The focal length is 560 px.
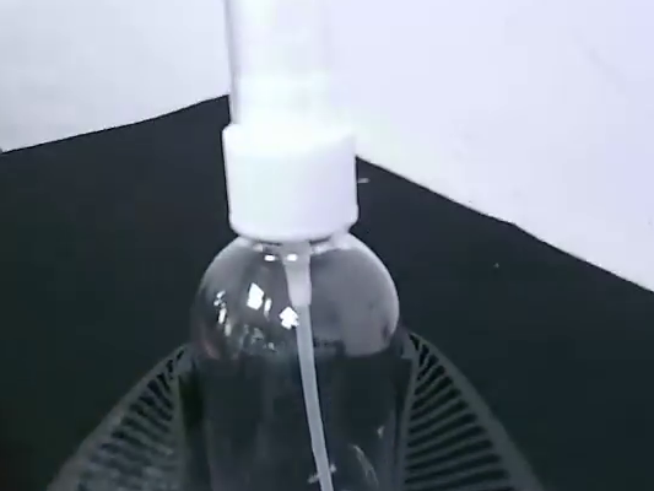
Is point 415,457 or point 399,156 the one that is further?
point 399,156

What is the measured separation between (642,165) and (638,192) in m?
0.018

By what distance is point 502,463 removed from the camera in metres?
0.087

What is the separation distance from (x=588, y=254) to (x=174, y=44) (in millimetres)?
428

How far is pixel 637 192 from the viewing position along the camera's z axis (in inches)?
14.15

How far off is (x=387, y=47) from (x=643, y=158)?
19.2 cm

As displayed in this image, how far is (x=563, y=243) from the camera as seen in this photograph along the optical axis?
407 mm

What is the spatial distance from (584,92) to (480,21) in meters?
0.081

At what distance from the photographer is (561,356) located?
0.278 metres

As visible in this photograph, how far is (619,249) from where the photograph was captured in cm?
38.2

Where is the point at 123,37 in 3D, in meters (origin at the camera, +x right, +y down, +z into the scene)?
(-0.220, -0.225, 0.607)

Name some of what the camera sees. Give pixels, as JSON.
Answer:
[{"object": "clear bottle", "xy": [288, 335]}]

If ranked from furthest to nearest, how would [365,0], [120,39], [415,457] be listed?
[120,39]
[365,0]
[415,457]

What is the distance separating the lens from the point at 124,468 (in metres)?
0.087

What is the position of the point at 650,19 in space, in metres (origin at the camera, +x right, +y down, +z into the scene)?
(0.182, -0.127, 0.317)

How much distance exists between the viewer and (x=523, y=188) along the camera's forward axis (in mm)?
403

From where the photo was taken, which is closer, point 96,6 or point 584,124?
point 584,124

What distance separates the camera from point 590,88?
353mm
